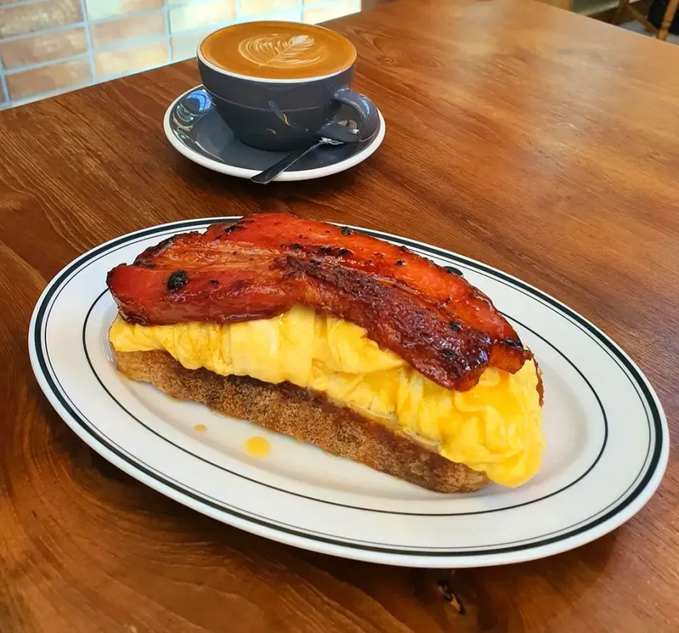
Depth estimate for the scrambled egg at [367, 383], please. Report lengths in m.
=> Roughly 0.484 meters
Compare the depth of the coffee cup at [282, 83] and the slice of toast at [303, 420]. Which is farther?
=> The coffee cup
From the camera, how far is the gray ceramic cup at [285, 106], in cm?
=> Roughly 65.6 centimeters
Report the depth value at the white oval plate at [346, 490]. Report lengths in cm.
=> Roughly 47.2 centimeters
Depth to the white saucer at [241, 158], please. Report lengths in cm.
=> Roughly 68.1 centimeters
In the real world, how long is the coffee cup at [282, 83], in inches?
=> Roughly 4.6 inches
